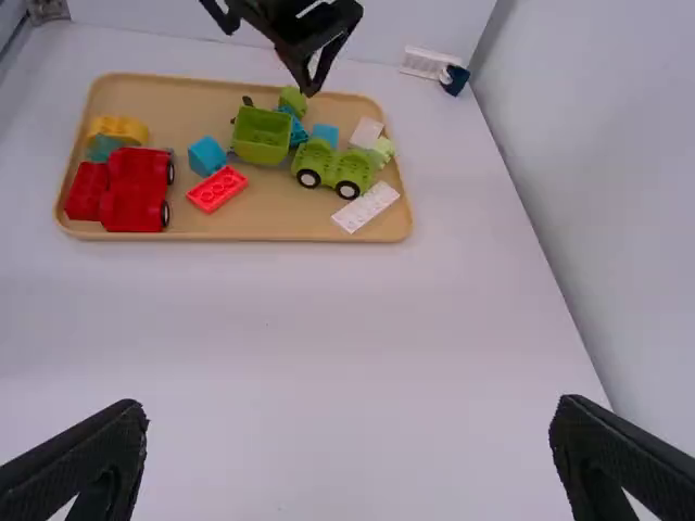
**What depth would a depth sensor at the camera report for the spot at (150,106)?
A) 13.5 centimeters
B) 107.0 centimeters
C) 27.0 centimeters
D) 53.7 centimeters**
D

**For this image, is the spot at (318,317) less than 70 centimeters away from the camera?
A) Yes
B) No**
A

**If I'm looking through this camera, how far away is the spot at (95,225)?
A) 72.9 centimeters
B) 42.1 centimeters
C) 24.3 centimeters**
B

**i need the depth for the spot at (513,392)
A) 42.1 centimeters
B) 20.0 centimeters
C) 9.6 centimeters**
A

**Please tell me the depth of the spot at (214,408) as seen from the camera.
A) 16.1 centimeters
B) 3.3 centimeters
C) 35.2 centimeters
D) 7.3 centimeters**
C

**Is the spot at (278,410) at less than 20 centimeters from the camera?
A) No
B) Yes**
A

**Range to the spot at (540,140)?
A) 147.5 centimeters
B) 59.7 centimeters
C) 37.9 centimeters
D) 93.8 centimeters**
B

